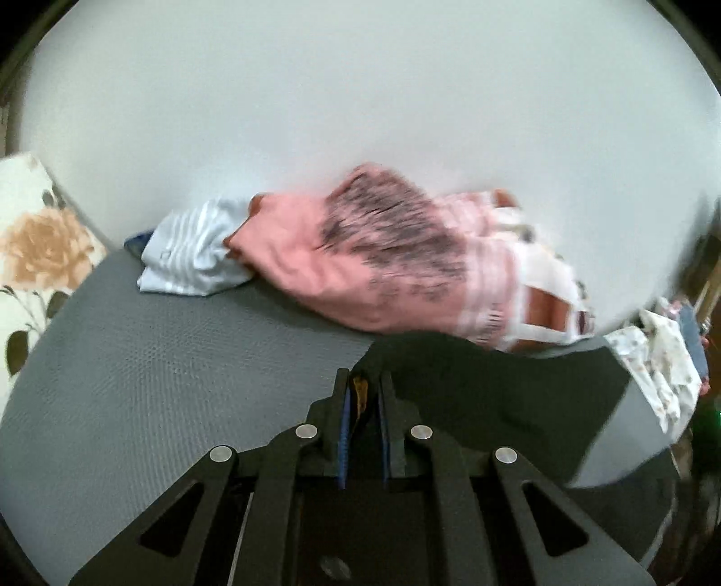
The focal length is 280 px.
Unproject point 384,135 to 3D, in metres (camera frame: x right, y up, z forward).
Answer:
(0.032, 0.245, 0.342)

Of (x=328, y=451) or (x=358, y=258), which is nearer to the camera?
(x=328, y=451)

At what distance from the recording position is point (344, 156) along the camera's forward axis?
35.5 centimetres

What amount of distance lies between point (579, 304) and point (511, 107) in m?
0.407

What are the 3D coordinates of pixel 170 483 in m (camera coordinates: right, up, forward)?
(-0.139, -0.129, 0.135)

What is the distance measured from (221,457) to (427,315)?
10.45 inches

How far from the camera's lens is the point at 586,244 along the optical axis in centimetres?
51.6

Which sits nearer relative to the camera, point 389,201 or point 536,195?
point 389,201

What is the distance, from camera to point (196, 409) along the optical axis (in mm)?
191

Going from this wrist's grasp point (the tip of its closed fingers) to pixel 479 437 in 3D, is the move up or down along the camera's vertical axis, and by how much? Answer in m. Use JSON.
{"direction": "down", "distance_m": 0.050}

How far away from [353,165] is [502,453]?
1.288 ft

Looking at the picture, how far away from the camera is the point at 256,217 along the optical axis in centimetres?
28.7

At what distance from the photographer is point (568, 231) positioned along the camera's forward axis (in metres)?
0.486

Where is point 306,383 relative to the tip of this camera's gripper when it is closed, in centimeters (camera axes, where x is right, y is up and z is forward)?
(-5.2, -3.8, 12.1)

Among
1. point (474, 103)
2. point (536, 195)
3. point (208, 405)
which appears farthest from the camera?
point (536, 195)

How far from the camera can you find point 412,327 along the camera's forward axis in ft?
1.023

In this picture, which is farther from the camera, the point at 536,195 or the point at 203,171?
the point at 536,195

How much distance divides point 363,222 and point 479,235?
0.157 m

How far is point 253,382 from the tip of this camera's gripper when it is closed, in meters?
0.146

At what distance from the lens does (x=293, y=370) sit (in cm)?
25.8

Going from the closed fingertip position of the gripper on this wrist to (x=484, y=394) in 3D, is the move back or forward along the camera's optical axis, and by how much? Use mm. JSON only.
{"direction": "forward", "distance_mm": 41}

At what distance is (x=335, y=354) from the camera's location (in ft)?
0.953

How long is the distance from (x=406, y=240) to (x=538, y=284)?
205 mm

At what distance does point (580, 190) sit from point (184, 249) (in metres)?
0.722

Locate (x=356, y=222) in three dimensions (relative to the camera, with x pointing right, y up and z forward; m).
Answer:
(-0.006, 0.097, 0.309)

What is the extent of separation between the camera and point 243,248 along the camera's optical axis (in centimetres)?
27.3

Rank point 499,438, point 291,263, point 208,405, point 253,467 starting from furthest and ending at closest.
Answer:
point 291,263
point 208,405
point 499,438
point 253,467
